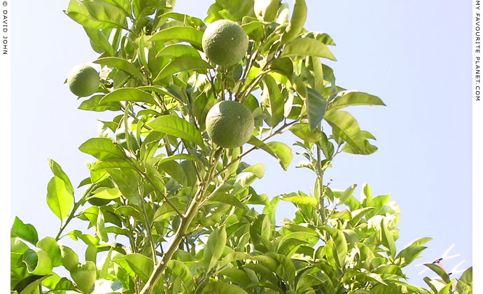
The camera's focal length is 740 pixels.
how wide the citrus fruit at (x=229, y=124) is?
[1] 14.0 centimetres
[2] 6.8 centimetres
[2] 6.8 centimetres
